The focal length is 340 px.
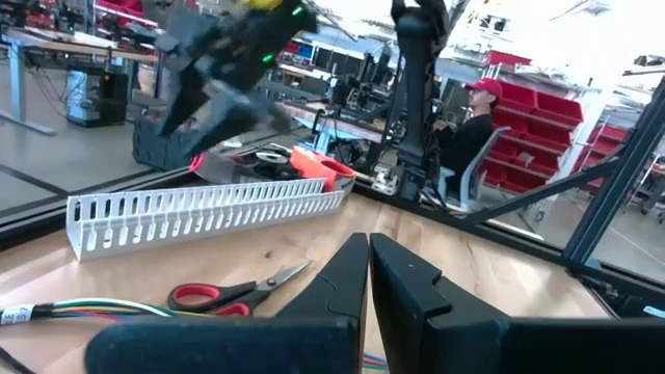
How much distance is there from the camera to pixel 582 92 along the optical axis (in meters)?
3.589

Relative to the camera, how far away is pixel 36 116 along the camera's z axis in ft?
10.448

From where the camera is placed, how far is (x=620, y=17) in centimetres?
345.7

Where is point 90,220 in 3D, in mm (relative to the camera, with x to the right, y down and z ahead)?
(-241, 31, 329)

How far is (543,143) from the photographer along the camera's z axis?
3.592 meters

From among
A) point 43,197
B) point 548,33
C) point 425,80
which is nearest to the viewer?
point 425,80

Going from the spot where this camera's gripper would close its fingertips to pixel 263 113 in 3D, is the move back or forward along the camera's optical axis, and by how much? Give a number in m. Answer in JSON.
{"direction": "forward", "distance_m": 0.208}

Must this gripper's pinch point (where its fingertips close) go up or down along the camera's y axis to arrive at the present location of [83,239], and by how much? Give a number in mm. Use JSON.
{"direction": "down", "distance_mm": 30}

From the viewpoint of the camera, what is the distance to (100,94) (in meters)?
3.306

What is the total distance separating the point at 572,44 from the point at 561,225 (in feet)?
6.631

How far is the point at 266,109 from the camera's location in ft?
1.036

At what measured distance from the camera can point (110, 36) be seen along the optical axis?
3604mm

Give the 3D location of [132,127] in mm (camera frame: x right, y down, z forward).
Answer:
(-2226, -688, 3677)

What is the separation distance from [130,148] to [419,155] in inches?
125.46

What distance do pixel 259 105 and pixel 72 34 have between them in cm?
399.8

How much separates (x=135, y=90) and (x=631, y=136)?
4.455 metres

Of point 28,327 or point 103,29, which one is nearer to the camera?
point 28,327

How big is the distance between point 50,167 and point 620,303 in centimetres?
312.6

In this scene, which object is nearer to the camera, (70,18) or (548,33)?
(70,18)

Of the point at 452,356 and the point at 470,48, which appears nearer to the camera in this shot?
the point at 452,356

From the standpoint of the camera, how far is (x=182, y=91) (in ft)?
1.108

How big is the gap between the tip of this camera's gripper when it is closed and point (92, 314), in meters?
0.267

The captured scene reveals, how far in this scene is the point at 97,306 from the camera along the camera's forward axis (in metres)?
0.263

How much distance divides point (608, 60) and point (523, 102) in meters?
1.049

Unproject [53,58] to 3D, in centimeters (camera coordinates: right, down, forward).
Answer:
(-254.9, -118.9, 301.9)

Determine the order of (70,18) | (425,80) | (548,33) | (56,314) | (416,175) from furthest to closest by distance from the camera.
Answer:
1. (548,33)
2. (70,18)
3. (416,175)
4. (425,80)
5. (56,314)

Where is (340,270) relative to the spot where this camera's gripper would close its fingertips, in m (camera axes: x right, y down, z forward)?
(-0.009, -0.001, -0.033)
